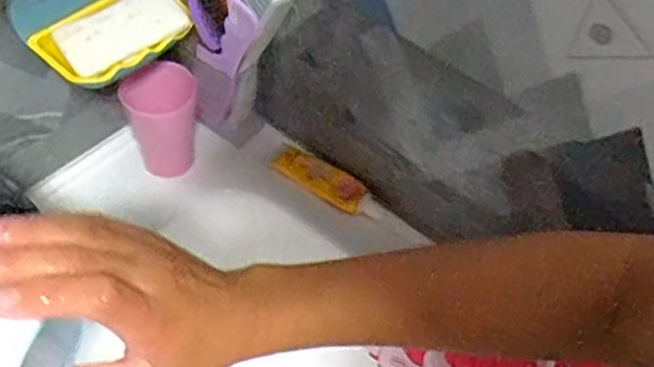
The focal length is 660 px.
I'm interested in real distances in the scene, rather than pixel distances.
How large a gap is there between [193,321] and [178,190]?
35.8 cm

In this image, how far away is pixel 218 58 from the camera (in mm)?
610

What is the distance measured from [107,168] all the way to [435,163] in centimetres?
32.4

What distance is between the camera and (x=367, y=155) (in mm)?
643

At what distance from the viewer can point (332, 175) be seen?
67.2cm

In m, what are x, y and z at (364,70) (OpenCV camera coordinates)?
(0.032, -0.098, 0.576)

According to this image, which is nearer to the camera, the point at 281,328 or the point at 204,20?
the point at 281,328

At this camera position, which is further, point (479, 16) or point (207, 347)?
point (479, 16)

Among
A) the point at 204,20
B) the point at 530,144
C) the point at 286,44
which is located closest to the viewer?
the point at 530,144

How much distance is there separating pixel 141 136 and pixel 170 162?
0.041 metres

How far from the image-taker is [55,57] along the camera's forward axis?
0.526 m

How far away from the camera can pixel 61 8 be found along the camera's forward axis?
1.783ft

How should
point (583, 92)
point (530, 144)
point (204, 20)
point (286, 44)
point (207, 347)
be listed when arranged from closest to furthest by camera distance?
point (207, 347)
point (583, 92)
point (530, 144)
point (204, 20)
point (286, 44)

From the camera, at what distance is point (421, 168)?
603mm

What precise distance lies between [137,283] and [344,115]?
35.7 centimetres

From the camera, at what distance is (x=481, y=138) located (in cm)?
52.8

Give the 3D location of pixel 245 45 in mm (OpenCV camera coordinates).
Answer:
(-69, -117, 561)

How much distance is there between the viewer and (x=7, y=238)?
28.5 centimetres

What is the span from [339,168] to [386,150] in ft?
0.254

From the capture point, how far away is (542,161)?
0.498m

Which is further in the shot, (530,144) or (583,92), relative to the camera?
(530,144)

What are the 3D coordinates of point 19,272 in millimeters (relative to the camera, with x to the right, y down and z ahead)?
(-130, 38, 281)

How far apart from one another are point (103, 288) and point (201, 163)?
39.8 cm
